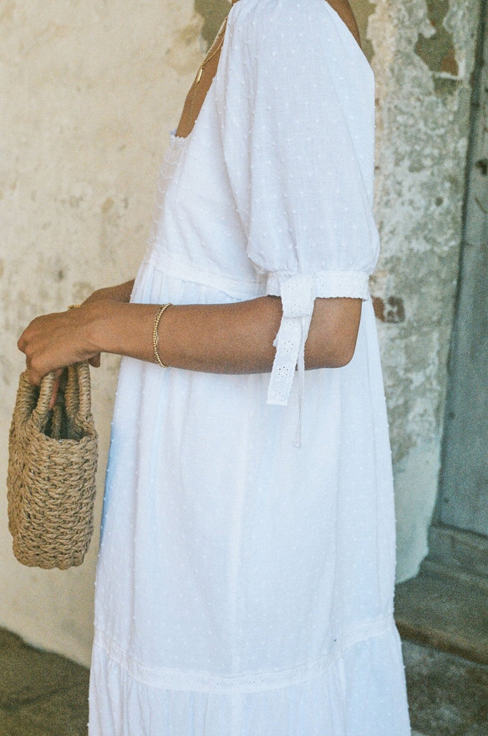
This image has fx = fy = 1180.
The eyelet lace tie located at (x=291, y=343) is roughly 0.03 m across.
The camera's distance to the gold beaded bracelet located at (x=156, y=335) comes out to 1.23 m.
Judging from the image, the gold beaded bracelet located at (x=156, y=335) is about 0.06 m long.
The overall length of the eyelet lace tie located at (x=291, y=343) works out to 0.17 m.
